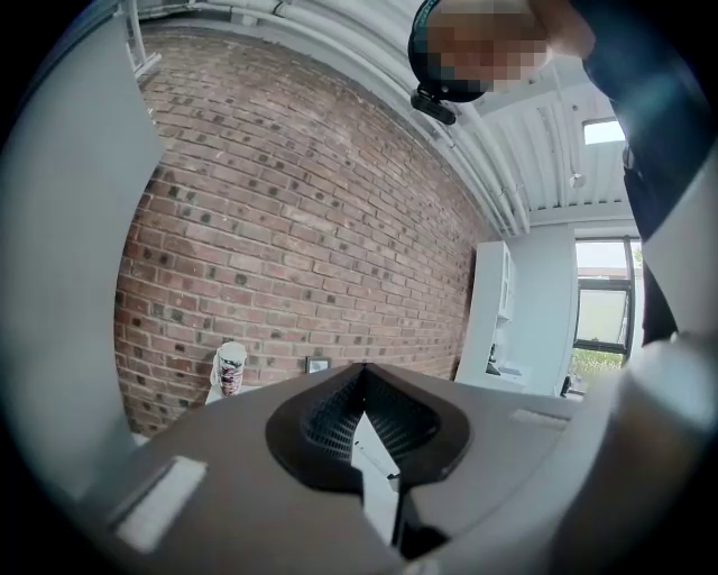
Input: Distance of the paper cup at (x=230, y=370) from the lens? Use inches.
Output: 15.7
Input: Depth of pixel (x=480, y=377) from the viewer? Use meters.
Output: 1.101
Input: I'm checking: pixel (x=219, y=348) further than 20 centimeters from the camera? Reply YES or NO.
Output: YES.
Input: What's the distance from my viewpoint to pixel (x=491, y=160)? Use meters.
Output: 1.032
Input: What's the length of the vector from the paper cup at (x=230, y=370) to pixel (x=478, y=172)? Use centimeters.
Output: 211.2
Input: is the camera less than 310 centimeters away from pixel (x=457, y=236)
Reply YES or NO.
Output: YES.
